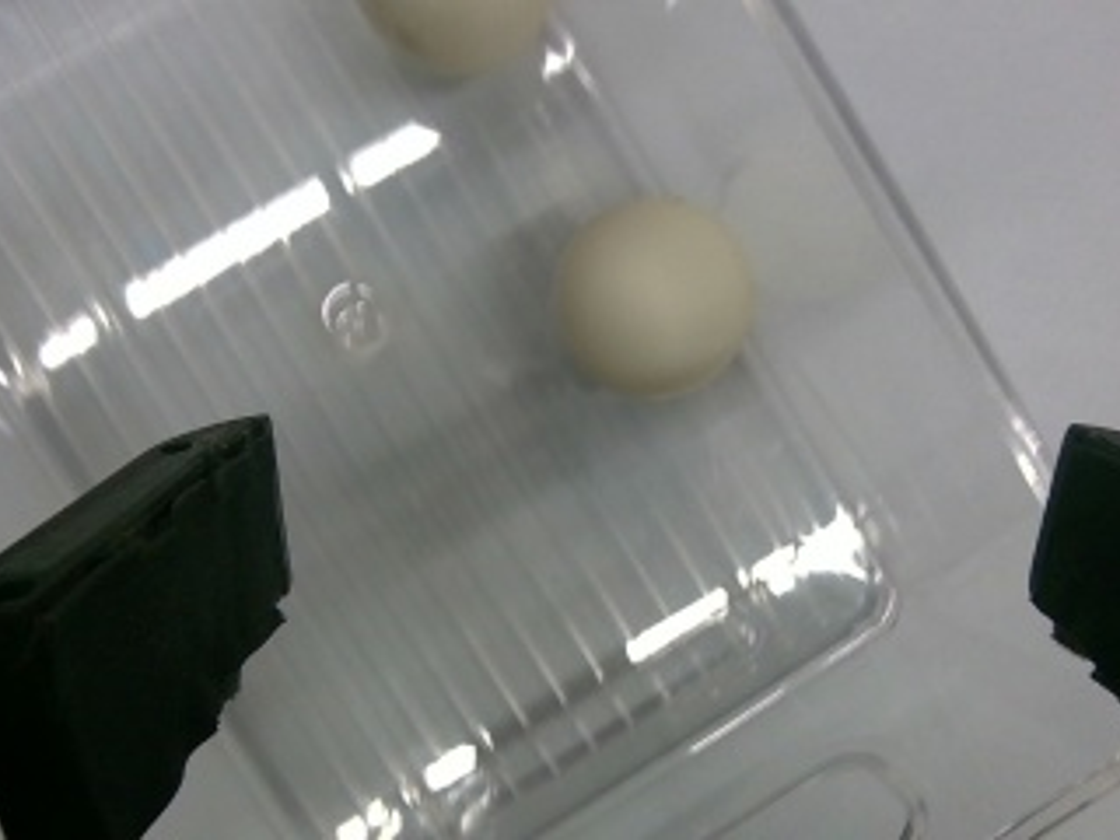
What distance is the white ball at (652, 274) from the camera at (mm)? The camera is 153mm from the white ball at (652, 274).
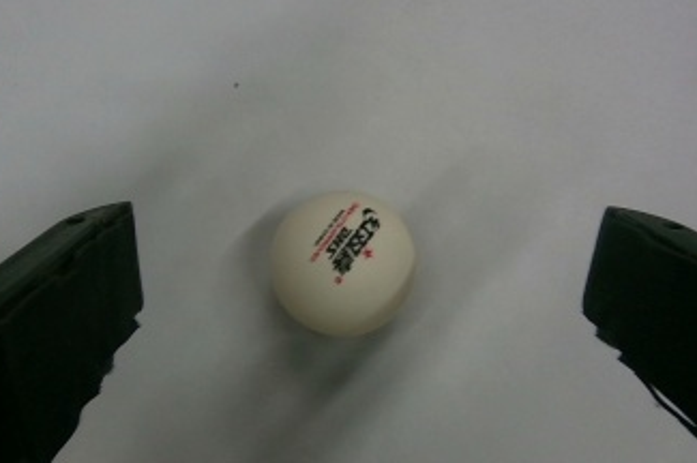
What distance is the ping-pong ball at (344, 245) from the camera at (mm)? The camera is 112mm from the ping-pong ball at (344, 245).
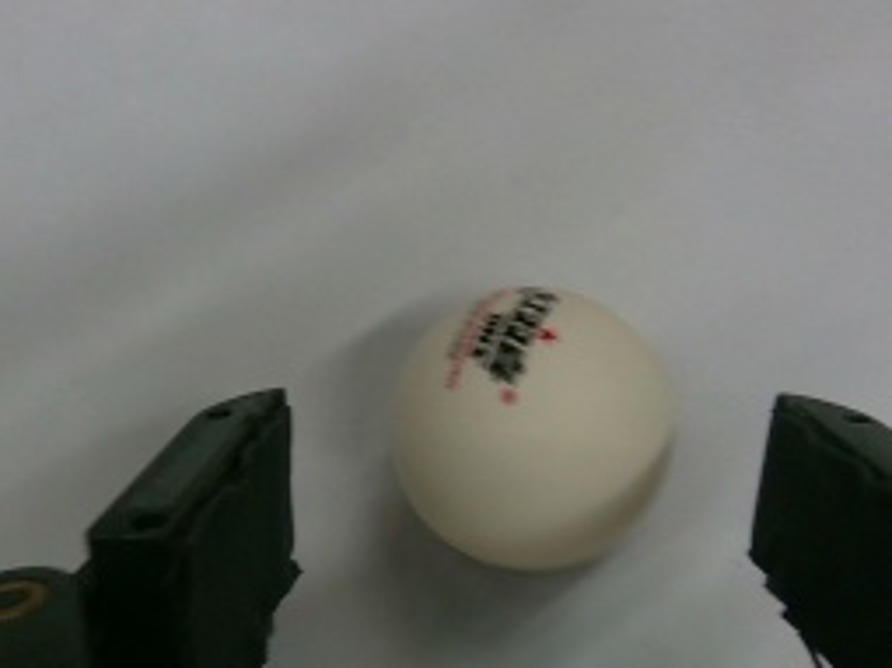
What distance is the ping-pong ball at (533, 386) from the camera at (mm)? The camera is 92mm from the ping-pong ball at (533, 386).
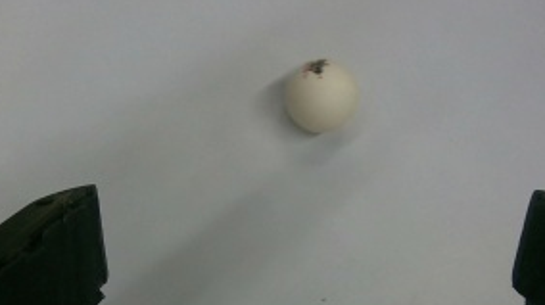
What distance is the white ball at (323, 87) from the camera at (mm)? The camera is 213mm from the white ball at (323, 87).
